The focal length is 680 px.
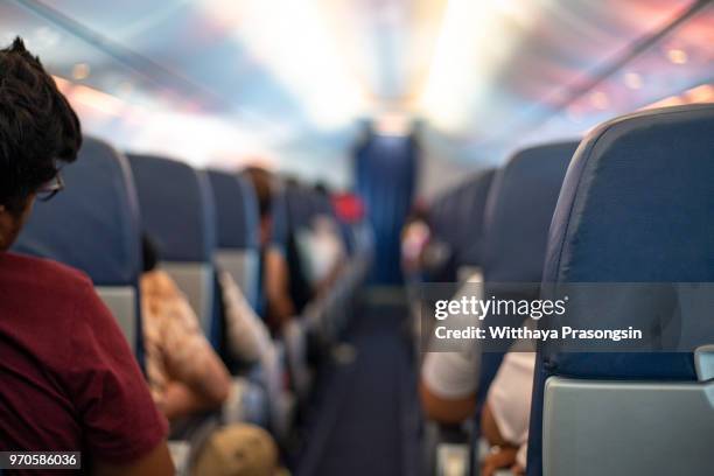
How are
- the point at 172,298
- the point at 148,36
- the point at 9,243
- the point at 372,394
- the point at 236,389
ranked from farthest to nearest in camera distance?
1. the point at 372,394
2. the point at 148,36
3. the point at 236,389
4. the point at 172,298
5. the point at 9,243

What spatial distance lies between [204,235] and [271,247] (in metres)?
1.54

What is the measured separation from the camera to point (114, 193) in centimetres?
158

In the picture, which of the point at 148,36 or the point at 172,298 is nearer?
the point at 172,298

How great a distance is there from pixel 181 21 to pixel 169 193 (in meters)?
1.67

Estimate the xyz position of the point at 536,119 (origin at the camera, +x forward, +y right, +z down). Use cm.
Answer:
(572, 150, -99)

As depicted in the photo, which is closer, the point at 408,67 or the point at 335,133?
the point at 408,67

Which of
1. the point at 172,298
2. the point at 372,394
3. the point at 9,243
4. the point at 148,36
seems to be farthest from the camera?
the point at 372,394

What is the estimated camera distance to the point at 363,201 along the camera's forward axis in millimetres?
12141

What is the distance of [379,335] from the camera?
27.3 ft

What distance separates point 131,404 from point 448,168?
11.0 meters

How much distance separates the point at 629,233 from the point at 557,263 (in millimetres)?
122

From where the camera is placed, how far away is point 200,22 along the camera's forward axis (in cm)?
393

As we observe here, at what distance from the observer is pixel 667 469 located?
1.15 meters

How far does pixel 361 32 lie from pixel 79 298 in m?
5.08

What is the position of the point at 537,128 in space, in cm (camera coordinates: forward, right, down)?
(596, 157, -95)

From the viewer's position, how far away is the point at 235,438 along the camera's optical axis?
217 centimetres

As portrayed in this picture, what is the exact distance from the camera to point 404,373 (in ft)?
20.4

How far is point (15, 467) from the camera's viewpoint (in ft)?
3.44

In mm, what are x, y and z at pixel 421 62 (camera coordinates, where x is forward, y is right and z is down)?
(7375, 698, -1893)

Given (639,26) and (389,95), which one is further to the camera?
(389,95)

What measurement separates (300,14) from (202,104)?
1.16 meters

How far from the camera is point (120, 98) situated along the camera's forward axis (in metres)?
4.21
